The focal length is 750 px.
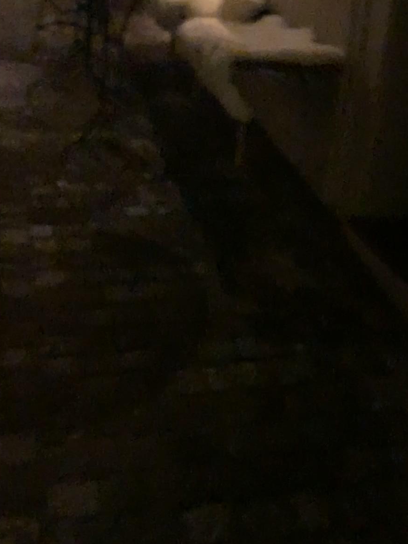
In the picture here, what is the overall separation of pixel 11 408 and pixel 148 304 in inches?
22.0

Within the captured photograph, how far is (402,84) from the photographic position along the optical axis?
240 centimetres

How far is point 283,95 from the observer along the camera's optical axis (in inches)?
125

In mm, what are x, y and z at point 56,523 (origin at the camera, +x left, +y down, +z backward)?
(296, 504, -1534)

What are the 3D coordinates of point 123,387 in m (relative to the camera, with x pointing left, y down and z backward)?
(0.20, 0.29, -1.90)

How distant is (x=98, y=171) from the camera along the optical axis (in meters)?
3.02

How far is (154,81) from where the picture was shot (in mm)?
4094

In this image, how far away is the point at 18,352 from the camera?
1991mm

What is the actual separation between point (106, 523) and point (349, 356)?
817mm

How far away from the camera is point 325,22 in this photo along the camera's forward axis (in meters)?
2.74

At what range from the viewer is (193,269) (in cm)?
239

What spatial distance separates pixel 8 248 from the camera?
96.5 inches

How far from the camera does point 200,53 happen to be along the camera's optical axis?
2.86m

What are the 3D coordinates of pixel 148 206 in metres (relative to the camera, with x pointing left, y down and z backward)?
(0.21, -0.24, -2.76)
